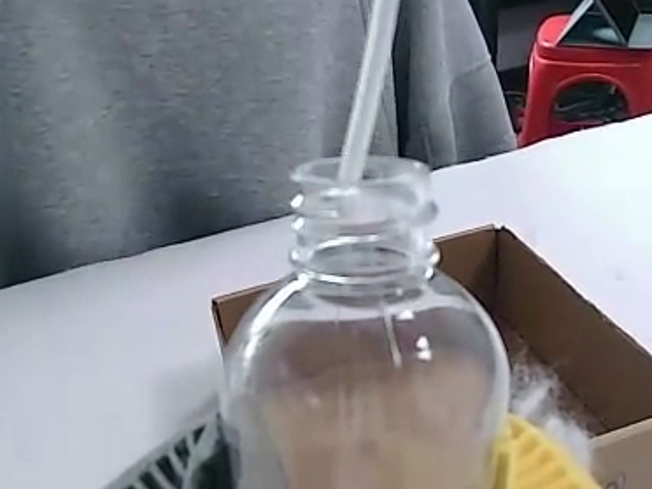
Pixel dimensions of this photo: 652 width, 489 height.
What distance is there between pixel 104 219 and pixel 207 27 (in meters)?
0.140

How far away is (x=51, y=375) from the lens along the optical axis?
15.93 inches

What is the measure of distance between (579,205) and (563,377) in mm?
168

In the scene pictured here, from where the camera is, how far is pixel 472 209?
1.598 feet

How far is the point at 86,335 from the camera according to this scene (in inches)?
16.90

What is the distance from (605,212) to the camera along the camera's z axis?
0.474m

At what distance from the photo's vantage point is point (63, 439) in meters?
0.369

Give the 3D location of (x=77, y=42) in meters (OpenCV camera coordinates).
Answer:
(-0.143, -0.116, 0.459)

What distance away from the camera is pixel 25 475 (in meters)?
0.351

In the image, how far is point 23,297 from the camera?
1.503ft

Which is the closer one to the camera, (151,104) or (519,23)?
(151,104)

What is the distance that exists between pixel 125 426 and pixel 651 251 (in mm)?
293

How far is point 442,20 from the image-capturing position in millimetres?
564

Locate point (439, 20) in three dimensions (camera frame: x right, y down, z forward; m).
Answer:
(0.078, -0.156, 0.563)

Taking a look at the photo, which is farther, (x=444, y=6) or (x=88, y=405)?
(x=444, y=6)

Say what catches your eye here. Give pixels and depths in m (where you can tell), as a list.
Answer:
- clear bottle (356,379)
- cardboard box (600,361): 0.318 m
- dip tube (374,28)

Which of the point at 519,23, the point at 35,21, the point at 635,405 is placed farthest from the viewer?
the point at 519,23

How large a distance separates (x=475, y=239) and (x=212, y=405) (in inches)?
5.86
